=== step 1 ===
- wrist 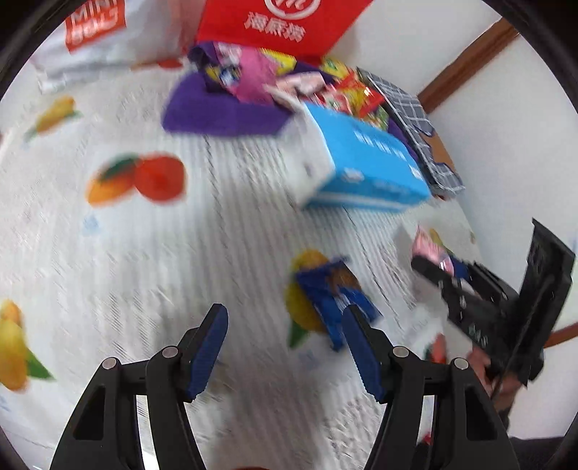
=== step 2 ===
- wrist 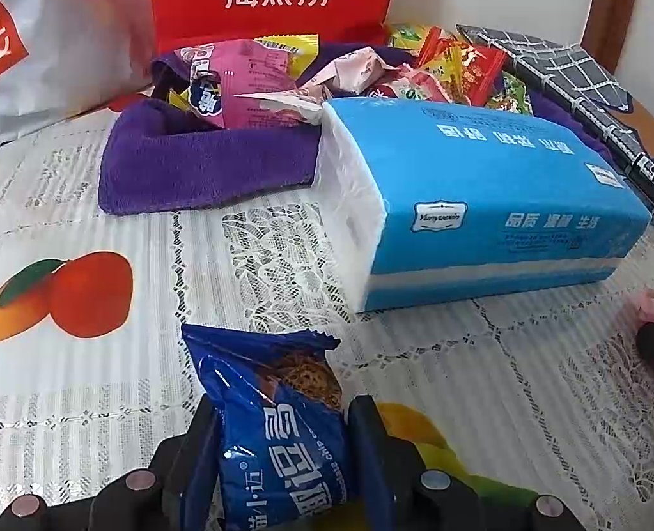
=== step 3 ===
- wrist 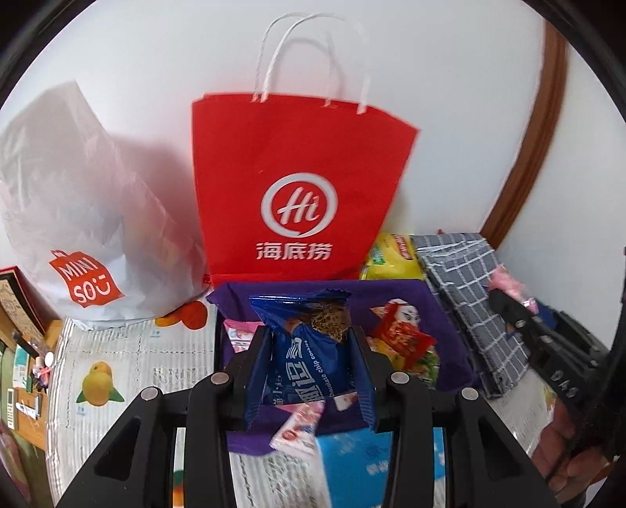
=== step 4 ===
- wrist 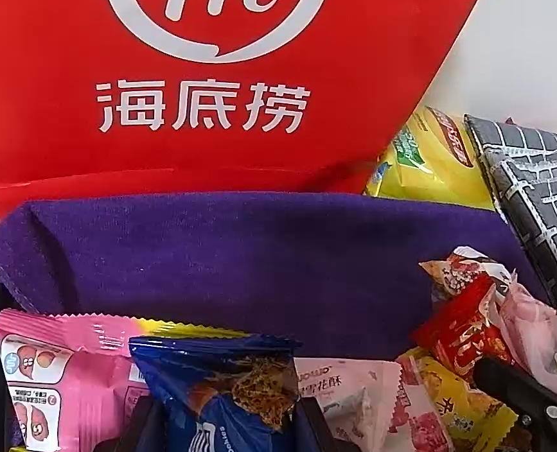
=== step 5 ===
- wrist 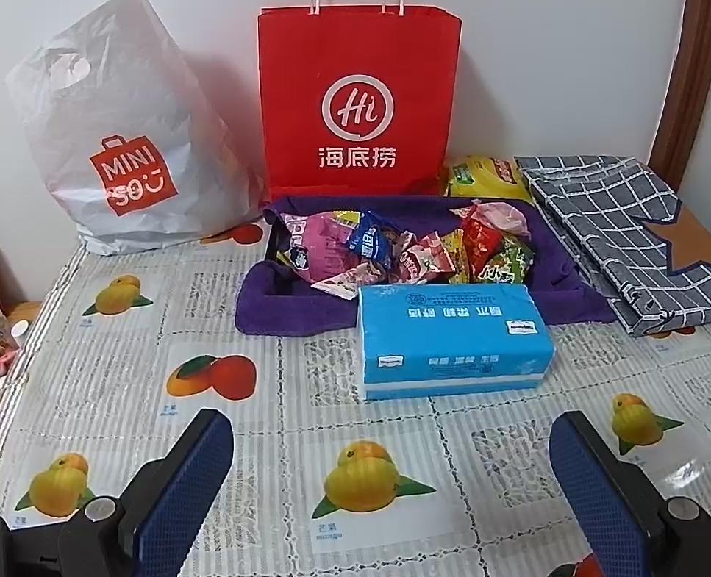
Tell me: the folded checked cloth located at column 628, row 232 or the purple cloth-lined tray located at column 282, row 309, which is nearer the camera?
the purple cloth-lined tray
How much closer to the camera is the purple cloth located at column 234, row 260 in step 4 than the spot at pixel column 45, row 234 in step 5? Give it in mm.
441 millimetres
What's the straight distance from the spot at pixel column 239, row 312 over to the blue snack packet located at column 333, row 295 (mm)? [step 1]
67 millimetres
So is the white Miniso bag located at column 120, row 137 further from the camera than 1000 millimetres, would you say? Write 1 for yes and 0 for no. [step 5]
0
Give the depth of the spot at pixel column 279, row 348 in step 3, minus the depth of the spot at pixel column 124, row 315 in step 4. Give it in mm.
-75 millimetres
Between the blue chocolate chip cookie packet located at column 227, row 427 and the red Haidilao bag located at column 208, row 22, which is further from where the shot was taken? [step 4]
the red Haidilao bag
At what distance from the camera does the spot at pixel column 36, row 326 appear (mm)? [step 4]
118 millimetres
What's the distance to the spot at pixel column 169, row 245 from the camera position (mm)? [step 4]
207 millimetres
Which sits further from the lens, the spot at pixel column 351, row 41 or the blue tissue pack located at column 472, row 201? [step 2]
the spot at pixel column 351, row 41
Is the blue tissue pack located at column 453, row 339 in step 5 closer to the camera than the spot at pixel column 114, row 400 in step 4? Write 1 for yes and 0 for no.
0
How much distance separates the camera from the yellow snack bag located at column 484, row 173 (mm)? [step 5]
616 millimetres
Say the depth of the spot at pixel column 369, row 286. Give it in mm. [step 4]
233 millimetres
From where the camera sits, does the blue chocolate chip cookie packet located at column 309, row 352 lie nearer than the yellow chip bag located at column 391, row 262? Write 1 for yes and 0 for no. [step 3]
1
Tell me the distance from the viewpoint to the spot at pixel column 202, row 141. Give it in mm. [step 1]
168 millimetres
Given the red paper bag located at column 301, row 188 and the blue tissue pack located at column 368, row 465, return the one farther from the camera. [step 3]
the red paper bag
